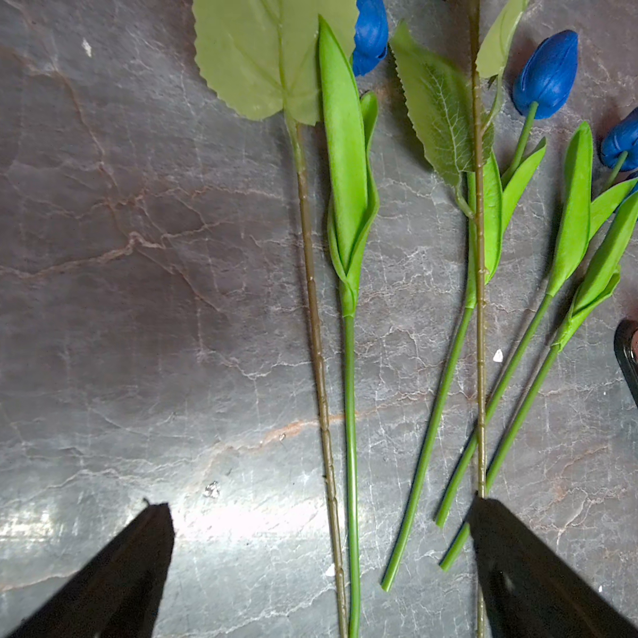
**Question:** Work out how far the gripper fingertips are from the blue tulip at [544, 83]. (Unit: inches) Round it.
**Answer:** 10

**Question:** Quick check: fingertips to the stem at [466, 311], along the approach axis, how far in inches? Round it.
**Answer:** 5

**Question:** Is the stem at [466, 311] on the gripper's right or left side?
**Answer:** right

